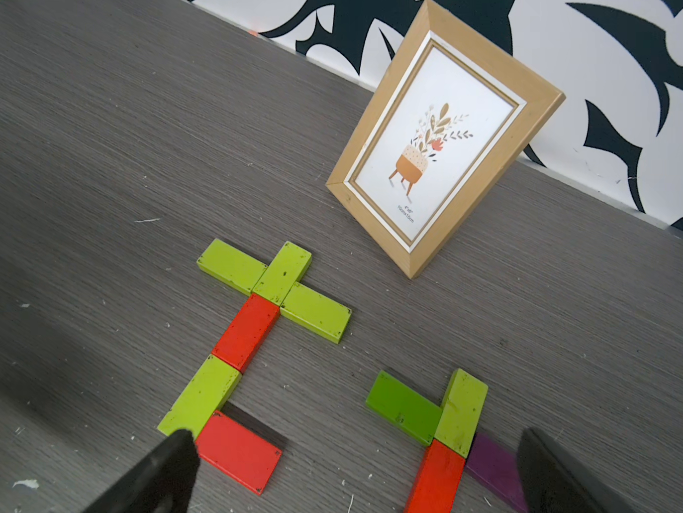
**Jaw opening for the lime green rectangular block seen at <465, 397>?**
32 millimeters

